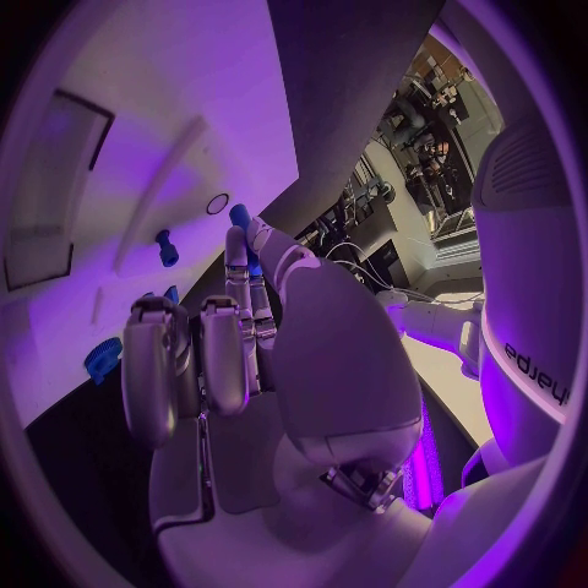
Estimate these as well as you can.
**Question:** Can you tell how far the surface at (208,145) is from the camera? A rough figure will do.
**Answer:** Approx. 75 mm.

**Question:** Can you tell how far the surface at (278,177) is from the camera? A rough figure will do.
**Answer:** Approx. 172 mm.

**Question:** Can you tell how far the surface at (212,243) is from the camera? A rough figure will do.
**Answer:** Approx. 180 mm.

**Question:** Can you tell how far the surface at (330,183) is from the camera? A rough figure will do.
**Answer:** Approx. 336 mm.

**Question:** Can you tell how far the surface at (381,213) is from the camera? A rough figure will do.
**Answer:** Approx. 1306 mm.

